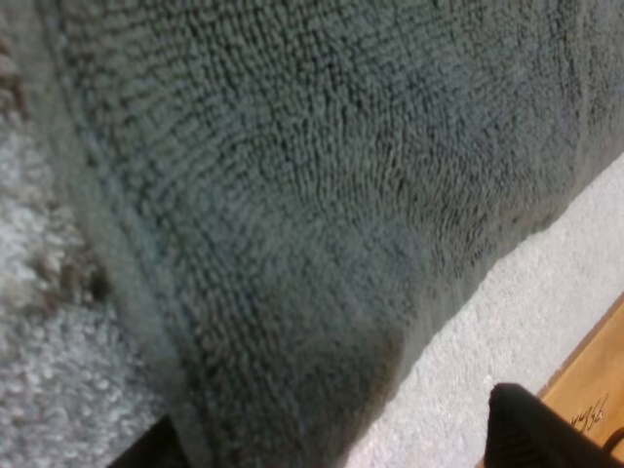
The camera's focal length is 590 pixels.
depth to point (399, 202) (mm)	119
Euclidean distance point (449, 308) to point (465, 370) (mm)	41
measured depth of point (449, 308) (mm)	167
camera-to-point (163, 176) distance (mm)	84
more remote of point (10, 89) and point (465, 370)	point (465, 370)
more distant of point (442, 421) / point (389, 60)	point (442, 421)
